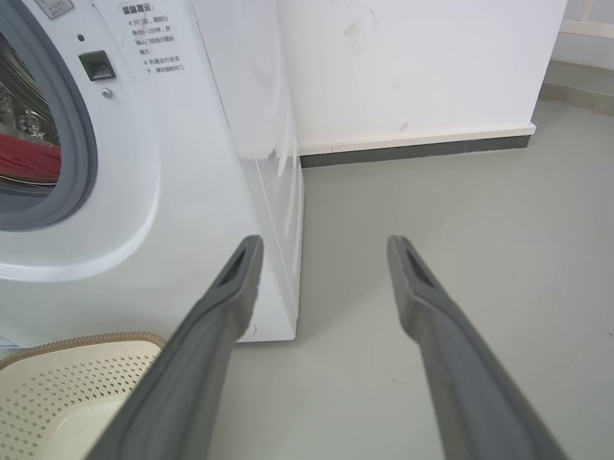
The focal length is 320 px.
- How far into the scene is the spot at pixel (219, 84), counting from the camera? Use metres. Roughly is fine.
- Depth: 0.26 metres.
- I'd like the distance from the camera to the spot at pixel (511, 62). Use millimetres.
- Estimated at 763 millimetres.
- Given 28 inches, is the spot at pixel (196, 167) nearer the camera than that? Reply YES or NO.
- YES
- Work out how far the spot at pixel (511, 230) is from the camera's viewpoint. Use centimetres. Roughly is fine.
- 69 centimetres.
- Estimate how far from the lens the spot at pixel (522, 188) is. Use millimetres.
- The spot at pixel (522, 188) sits about 782 millimetres away.
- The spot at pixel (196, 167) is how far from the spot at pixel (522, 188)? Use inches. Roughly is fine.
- Close to 32 inches.
